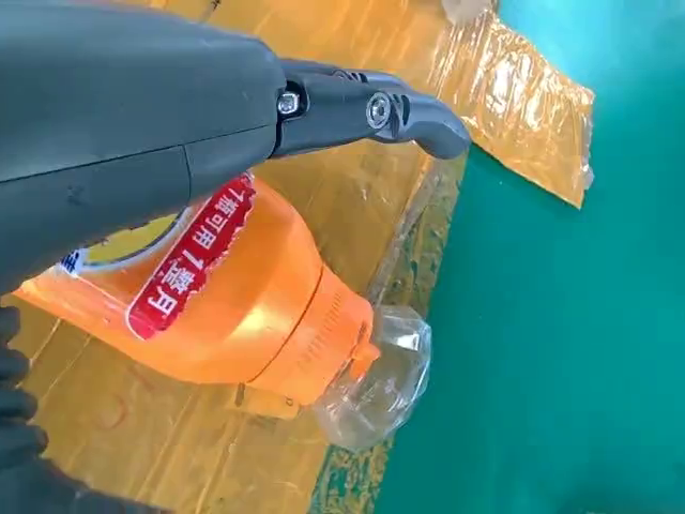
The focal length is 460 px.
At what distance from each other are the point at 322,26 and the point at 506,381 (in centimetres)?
22.7

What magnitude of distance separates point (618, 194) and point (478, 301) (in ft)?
0.54

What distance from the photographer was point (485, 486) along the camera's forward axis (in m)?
0.23

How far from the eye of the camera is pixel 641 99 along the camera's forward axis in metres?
0.40

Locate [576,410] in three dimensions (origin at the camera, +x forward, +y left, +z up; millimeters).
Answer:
(272, -138, -91)

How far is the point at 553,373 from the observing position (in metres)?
0.27

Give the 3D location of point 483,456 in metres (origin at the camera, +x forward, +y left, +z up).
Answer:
(0.239, -0.073, -0.104)

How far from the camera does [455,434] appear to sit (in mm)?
236

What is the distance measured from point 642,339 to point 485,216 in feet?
0.46

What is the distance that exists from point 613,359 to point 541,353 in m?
0.06

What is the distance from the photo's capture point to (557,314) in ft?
0.94

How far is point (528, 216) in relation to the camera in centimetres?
30.0

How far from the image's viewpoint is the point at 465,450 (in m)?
0.24

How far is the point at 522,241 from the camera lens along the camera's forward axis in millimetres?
293
